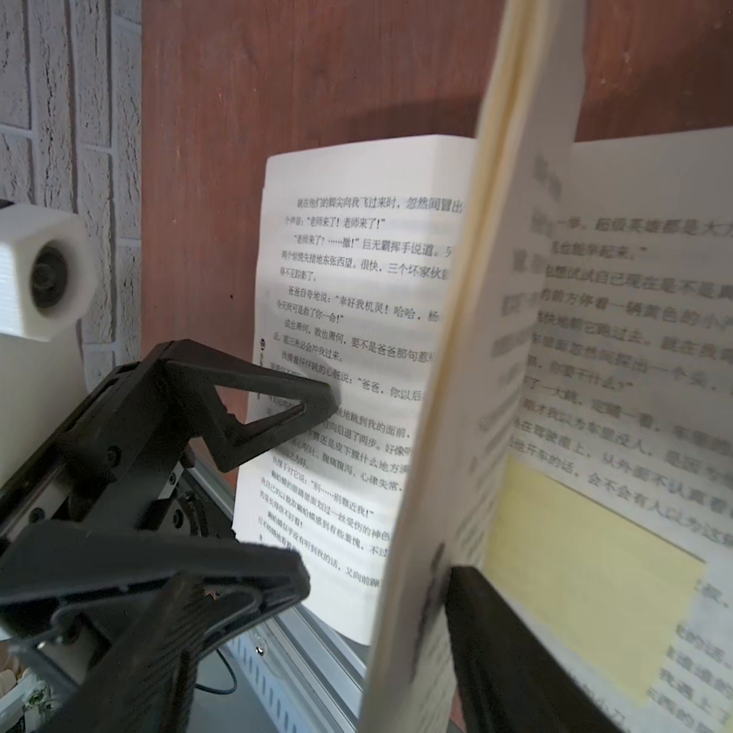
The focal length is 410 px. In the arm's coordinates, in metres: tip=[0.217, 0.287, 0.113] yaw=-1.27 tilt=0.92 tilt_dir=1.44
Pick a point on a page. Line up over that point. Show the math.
Page: pixel (361, 204)
Where the gripper would land: (531, 478)
Gap right in the picture ≈ -0.077 m
Gap up in the picture ≈ 0.107 m
Picture right, in the arm's axes = (cos(yaw), sin(yaw)) = (cos(-1.27), sin(-1.27)) = (0.296, -0.955)
Picture up, in the arm's axes = (-sin(yaw), cos(yaw)) = (0.955, 0.296)
Move = gap right × picture right + gap up × picture up = -0.077 × (0.296, -0.955) + 0.107 × (0.955, 0.296) = (0.079, 0.105) m
Goal = tip + move = (0.217, 0.287) + (0.079, 0.105) = (0.296, 0.392) m
Length of the move = √(0.079² + 0.105²) = 0.131 m
Lined up before moving (within 0.02 m)? 0.131 ≥ 0.02, so no
